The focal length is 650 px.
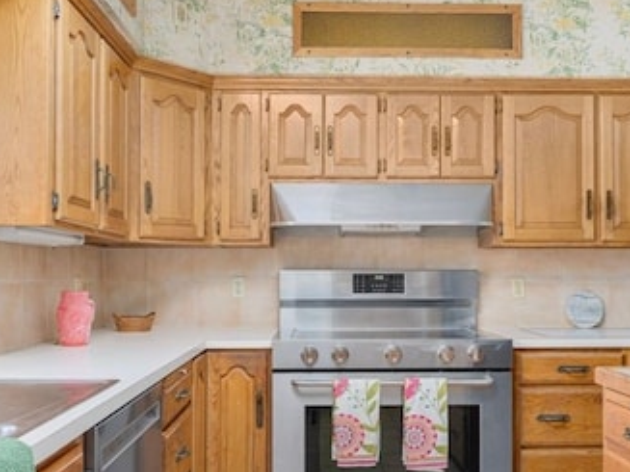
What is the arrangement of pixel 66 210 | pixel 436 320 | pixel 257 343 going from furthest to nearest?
pixel 436 320 > pixel 257 343 > pixel 66 210

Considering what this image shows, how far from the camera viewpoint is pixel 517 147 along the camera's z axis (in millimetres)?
3069

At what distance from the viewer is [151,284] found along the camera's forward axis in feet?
11.0

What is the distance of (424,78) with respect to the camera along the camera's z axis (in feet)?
10.1

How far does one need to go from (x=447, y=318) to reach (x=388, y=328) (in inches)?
12.1

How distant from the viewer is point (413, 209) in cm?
303

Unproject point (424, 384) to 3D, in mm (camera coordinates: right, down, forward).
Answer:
(453, 612, 2643)

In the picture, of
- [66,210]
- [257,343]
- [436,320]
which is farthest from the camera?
[436,320]

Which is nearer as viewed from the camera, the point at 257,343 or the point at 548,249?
the point at 257,343

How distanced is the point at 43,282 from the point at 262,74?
4.43 ft

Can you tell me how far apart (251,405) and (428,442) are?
0.75 meters

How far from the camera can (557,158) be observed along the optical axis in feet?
10.1

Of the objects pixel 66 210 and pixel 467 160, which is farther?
pixel 467 160

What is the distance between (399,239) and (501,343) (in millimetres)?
836

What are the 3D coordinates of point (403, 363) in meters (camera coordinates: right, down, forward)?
(0.37, 0.53, 2.69)

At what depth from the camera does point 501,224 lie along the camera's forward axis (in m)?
3.06

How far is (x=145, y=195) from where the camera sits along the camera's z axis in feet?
9.47

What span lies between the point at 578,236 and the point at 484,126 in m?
0.68

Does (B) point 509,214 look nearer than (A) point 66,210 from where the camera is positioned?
No

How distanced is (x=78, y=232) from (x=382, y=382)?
1317mm

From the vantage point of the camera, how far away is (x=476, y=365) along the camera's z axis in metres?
2.69

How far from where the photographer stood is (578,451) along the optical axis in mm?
2730

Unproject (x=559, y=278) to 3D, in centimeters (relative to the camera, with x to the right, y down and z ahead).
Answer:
(128, 22, 338)
